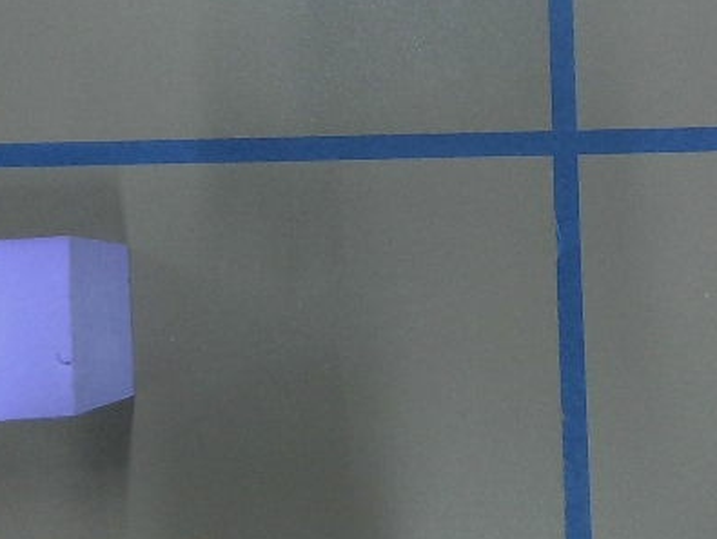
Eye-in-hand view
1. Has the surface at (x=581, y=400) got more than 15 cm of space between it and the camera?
Yep.
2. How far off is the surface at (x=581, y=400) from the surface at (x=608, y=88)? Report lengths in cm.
That's roughly 13.0 cm.
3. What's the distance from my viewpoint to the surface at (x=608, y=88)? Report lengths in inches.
Roughly 13.5 in from the viewpoint.
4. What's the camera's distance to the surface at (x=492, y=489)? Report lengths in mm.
Around 343 mm.
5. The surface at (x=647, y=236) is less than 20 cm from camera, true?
Nope.
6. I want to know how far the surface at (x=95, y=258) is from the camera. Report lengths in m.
Maybe 0.318 m.
